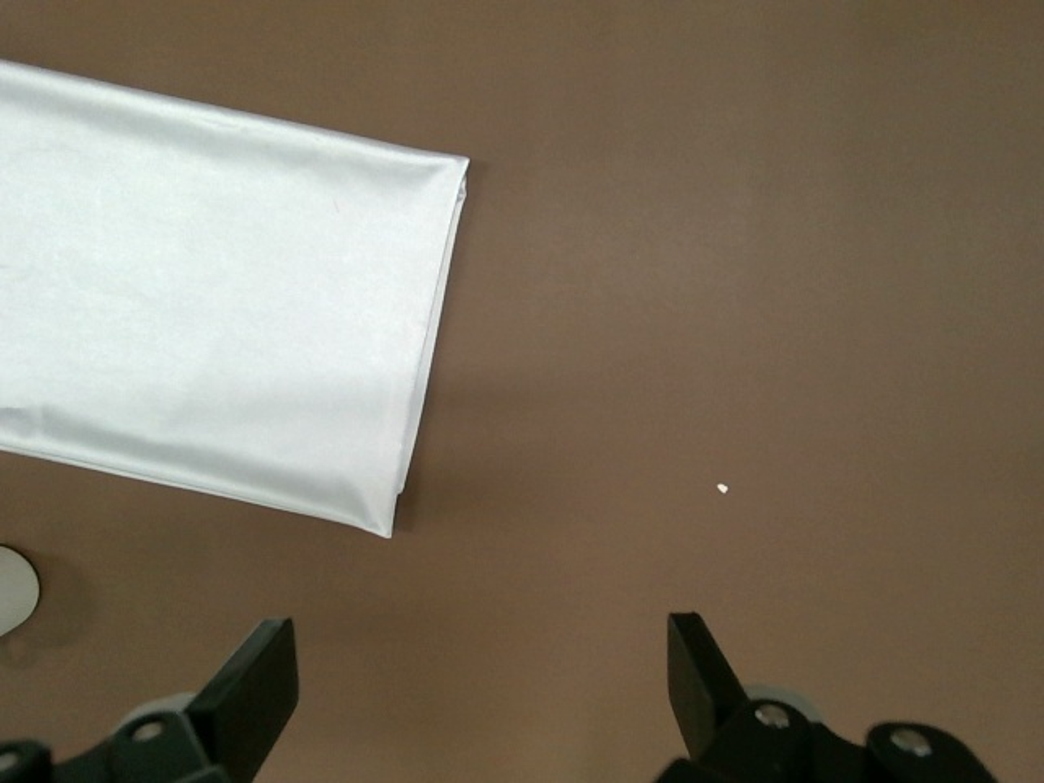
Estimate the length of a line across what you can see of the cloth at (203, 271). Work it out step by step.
True span ≈ 34.9 cm
Edges: (159, 482), (237, 111)
Span in the image = √((237 - 159)² + (482 - 111)²) = 379 px
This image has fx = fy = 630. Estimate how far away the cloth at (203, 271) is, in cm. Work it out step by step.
Distance from the camera = focal length × true span / span in the image = 630 × 34.9 / 379 = 58.0 cm
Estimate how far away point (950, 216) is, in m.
0.565
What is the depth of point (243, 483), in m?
0.594
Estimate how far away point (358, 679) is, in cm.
62.4
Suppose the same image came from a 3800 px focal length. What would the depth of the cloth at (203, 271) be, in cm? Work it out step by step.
Distance from the camera = focal length × true span / span in the image = 3800 × 34.9 / 379 = 349.9 cm
